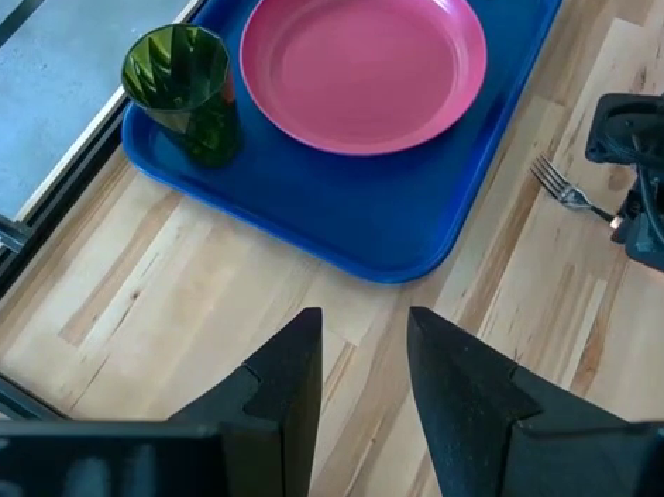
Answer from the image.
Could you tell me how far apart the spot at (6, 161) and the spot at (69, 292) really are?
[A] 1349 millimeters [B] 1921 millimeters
A
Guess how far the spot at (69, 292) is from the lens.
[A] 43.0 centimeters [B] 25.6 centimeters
A
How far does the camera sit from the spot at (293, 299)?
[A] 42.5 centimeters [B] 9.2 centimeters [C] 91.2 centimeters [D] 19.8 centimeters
A
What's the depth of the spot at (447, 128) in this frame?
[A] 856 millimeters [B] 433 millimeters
B
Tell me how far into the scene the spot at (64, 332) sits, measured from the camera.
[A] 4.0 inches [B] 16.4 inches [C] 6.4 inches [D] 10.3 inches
B
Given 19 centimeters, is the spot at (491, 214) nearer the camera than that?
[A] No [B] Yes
A
